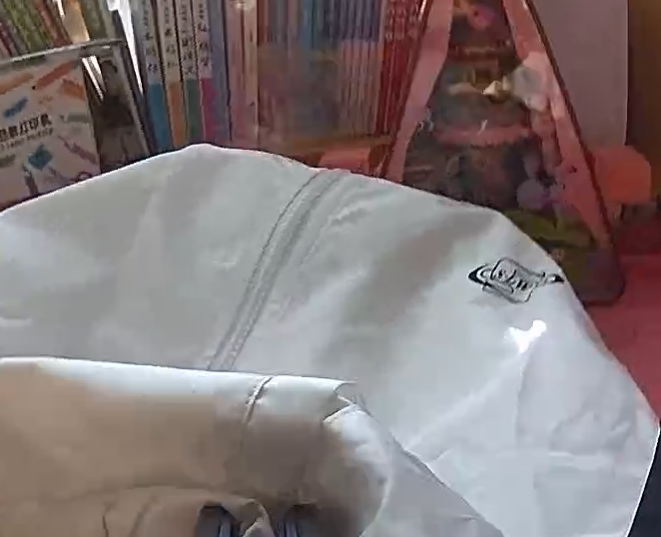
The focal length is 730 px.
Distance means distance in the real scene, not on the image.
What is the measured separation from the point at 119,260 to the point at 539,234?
0.270m

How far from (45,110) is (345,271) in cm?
30.7

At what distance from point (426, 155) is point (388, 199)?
10.9cm

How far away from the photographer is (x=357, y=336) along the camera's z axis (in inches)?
12.78

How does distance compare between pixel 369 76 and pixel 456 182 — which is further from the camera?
pixel 369 76

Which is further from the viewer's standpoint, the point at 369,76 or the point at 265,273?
the point at 369,76

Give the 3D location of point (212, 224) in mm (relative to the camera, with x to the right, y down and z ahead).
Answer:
(-58, -22, 371)

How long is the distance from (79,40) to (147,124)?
100 millimetres

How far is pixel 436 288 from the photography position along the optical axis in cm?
34.0

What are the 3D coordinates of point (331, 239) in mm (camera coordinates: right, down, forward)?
(1, -14, 366)

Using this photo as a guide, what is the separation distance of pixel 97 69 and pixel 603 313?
1.322 ft

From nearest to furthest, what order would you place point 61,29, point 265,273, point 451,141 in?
point 265,273, point 451,141, point 61,29

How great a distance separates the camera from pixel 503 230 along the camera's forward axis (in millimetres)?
378

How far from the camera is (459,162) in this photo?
48.3 centimetres

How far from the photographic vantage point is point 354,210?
37.7cm

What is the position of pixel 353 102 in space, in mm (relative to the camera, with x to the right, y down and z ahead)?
(21, -137, 620)

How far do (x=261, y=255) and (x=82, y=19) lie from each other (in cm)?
34.9

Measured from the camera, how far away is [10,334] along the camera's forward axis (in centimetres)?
31.1

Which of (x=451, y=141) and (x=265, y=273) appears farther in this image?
(x=451, y=141)

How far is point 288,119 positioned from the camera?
1.992ft

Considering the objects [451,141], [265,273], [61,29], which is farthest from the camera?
[61,29]

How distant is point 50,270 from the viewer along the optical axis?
343 mm

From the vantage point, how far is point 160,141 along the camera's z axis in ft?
1.912
